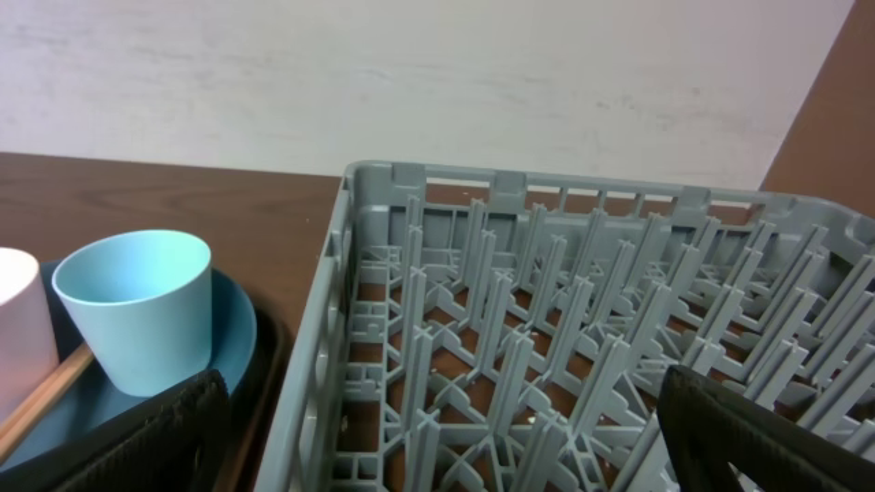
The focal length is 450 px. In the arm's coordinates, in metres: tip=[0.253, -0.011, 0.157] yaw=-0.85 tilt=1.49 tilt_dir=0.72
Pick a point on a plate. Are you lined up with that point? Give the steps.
Plate: at (92, 402)
Spot straight below the gripper: below the picture
Gap right in the picture ≈ -0.194 m
Gap up in the picture ≈ 0.116 m
Picture right, in the arm's axes = (cos(yaw), sin(yaw)) = (cos(-0.85), sin(-0.85)) = (0.660, -0.751)
Picture up, in the arm's axes = (-sin(yaw), cos(yaw)) = (0.751, 0.660)
Move = gap right * picture right + gap up * picture up = -0.194 * (0.660, -0.751) + 0.116 * (0.751, 0.660) = (-0.041, 0.222) m
New position = tip + move = (0.253, -0.011) + (-0.041, 0.222) = (0.212, 0.211) m
Distance to move = sqrt((-0.041)^2 + 0.222^2) = 0.226 m
Lined up (within 0.02 m)? 0.226 >= 0.02, so no
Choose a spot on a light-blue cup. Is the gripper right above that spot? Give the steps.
Light-blue cup: at (131, 286)
Spot straight below the gripper: below the picture
Gap right in the picture ≈ -0.185 m
Gap up in the picture ≈ 0.162 m
Picture right, in the arm's axes = (cos(yaw), sin(yaw)) = (cos(-0.85), sin(-0.85)) = (0.660, -0.751)
Picture up, in the arm's axes = (-sin(yaw), cos(yaw)) = (0.751, 0.660)
Move = gap right * picture right + gap up * picture up = -0.185 * (0.660, -0.751) + 0.162 * (0.751, 0.660) = (0.000, 0.246) m
New position = tip + move = (0.253, -0.011) + (0.000, 0.246) = (0.253, 0.235) m
Distance to move = sqrt(0.000^2 + 0.246^2) = 0.246 m
Lined up (within 0.02 m)? 0.246 >= 0.02, so no
